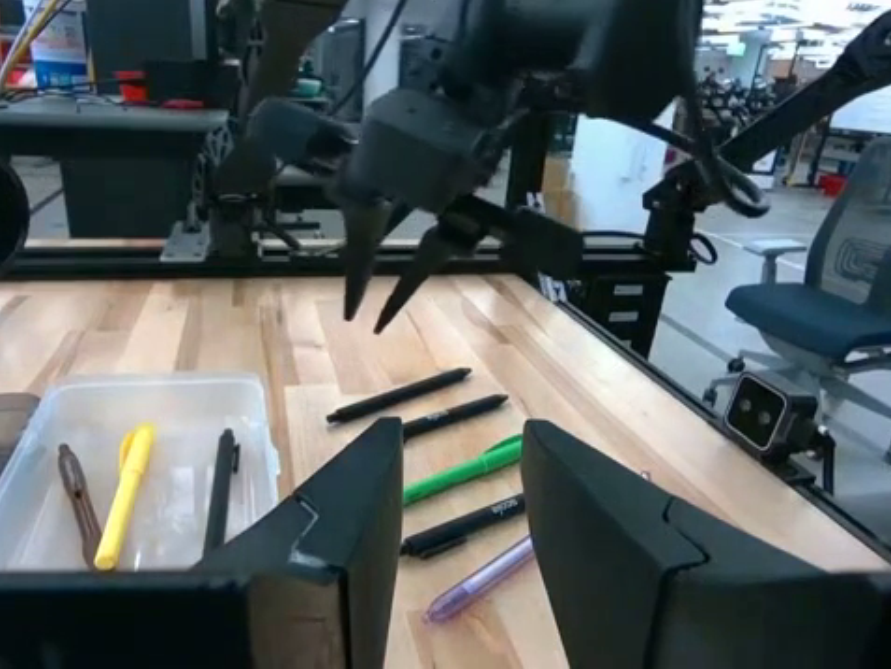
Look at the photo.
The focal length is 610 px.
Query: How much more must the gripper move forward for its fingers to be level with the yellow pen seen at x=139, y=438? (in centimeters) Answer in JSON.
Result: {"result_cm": 23.5}
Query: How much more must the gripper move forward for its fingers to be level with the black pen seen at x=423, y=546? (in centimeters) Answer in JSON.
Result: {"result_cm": 18.0}
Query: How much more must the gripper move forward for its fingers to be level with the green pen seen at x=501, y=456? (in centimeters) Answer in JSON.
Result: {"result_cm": 26.8}
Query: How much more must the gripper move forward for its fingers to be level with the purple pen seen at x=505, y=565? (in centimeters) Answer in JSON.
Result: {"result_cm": 16.5}
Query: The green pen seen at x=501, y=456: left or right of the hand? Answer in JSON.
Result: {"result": "right"}
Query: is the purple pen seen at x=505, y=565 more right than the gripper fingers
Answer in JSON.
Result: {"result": true}
